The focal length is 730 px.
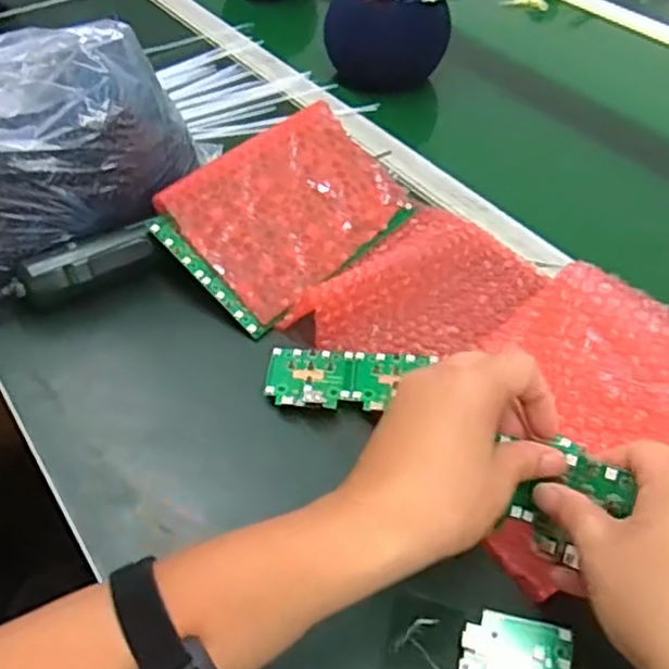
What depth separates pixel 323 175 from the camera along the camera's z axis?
63.0cm

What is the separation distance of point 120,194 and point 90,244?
0.045m

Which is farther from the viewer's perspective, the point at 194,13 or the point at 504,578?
the point at 194,13

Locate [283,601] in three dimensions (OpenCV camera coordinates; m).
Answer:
(-0.022, 0.113, 0.315)

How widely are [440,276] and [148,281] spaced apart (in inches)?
9.00

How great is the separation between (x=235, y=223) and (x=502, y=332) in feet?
0.723

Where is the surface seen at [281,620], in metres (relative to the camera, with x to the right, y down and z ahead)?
(-0.023, 0.121, 0.315)

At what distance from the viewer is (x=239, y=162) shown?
23.70 inches

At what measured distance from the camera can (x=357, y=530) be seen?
1.070 feet

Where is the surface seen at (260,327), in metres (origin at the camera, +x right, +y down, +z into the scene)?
(-0.056, -0.005, 0.549)

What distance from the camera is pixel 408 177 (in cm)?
68.2

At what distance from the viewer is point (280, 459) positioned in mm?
479

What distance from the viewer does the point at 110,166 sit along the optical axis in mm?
535

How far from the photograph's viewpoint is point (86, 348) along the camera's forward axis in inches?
20.67

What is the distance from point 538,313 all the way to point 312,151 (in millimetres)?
237

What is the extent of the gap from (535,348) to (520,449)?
0.469 ft

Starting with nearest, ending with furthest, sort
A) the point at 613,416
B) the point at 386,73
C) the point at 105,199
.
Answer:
the point at 613,416 < the point at 105,199 < the point at 386,73

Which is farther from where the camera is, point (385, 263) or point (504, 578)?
point (385, 263)

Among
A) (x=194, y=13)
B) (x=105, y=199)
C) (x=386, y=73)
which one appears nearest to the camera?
(x=105, y=199)

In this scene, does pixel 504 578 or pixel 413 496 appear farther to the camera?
pixel 504 578

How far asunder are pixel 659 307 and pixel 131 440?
1.258 ft

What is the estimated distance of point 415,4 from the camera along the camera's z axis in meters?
0.770

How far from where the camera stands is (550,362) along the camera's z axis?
20.34 inches
